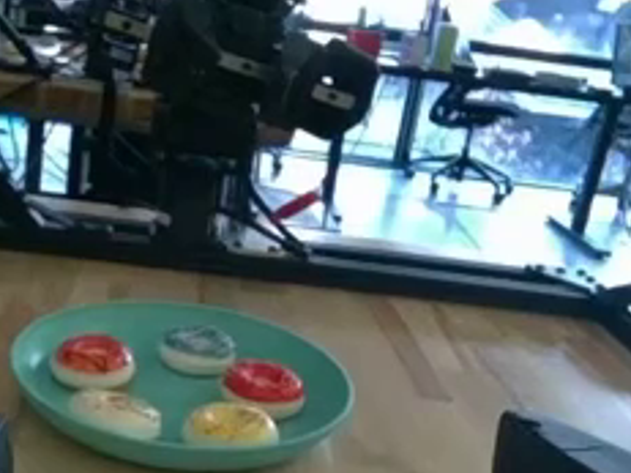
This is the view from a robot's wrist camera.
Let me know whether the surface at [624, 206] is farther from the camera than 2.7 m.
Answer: yes
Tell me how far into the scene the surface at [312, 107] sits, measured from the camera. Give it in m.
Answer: ~0.586 m
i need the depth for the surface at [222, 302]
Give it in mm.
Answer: ~695 mm
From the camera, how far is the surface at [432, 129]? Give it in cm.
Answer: ~493.5 cm
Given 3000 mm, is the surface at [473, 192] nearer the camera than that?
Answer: no
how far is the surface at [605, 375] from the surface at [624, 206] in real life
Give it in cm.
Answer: ~434.5 cm
